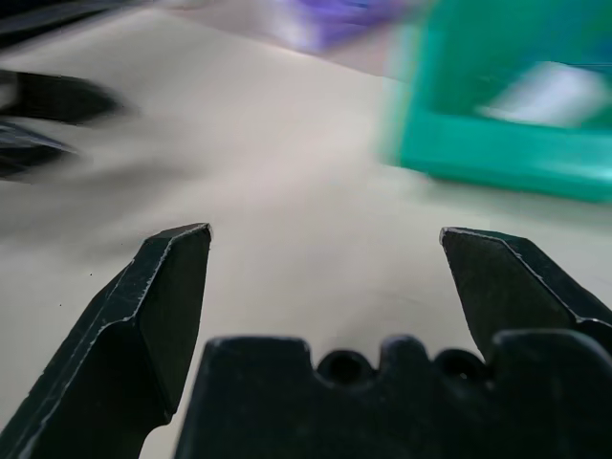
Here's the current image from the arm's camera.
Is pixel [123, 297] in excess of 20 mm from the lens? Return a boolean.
True

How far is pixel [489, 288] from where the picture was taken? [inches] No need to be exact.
3 in.

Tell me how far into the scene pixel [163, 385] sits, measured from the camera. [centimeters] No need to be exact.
7 cm.

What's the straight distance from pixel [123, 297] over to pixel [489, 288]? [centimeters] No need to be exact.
7 cm.

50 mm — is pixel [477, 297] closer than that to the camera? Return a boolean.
False

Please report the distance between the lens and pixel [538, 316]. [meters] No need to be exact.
0.06 m.

